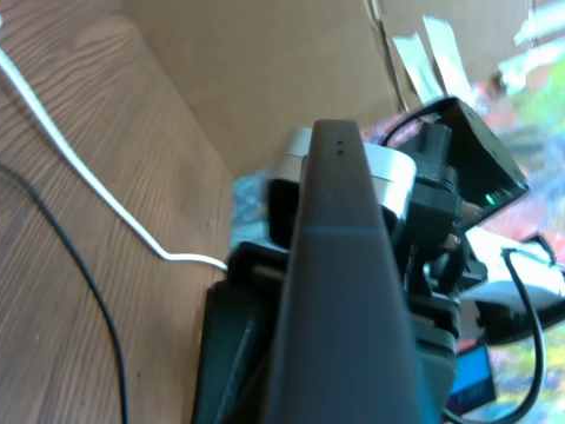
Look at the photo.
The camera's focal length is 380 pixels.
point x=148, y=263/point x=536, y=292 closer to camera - Point x=536, y=292
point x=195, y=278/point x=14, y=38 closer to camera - Point x=14, y=38
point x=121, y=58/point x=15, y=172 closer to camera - Point x=15, y=172
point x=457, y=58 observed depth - 81.6 cm
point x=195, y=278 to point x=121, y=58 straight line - 38.2 cm
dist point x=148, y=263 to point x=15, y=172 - 18.8 cm
